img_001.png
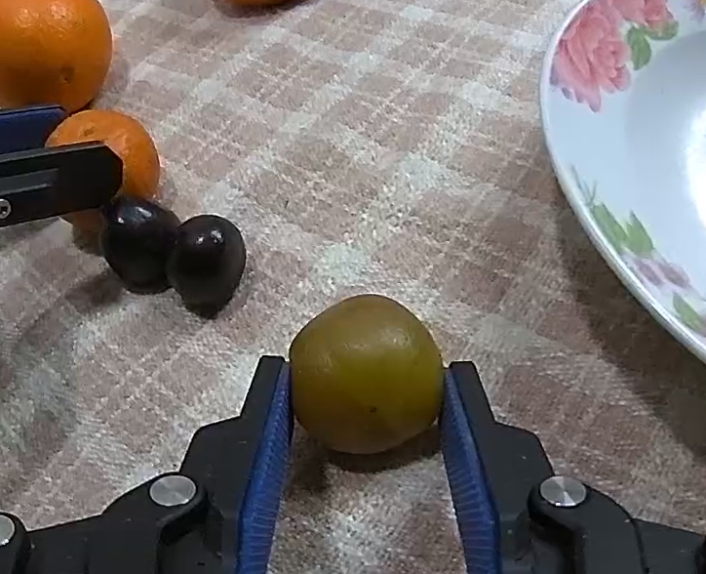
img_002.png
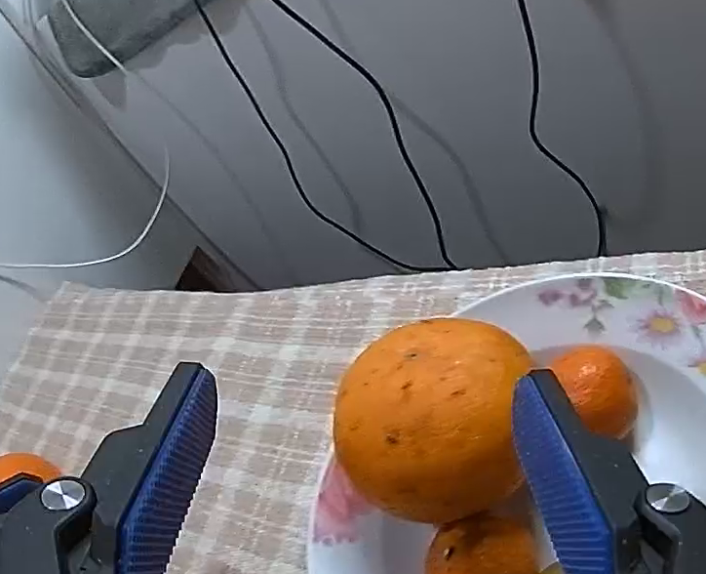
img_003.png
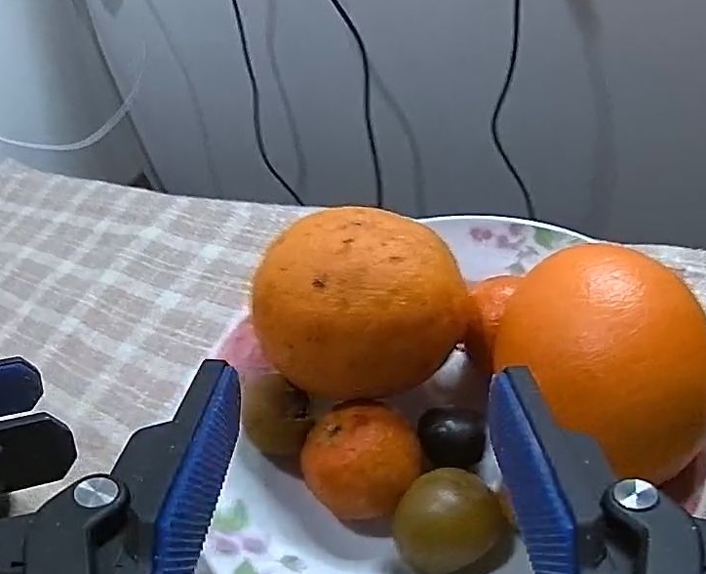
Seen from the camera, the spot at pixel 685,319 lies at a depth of 0.13 m.
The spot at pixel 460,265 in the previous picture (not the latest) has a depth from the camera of 0.58 m.
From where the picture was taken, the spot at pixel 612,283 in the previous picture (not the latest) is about 0.21 m away.
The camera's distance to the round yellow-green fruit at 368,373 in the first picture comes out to 0.11 m.
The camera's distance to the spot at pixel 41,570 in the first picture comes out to 0.07 m.
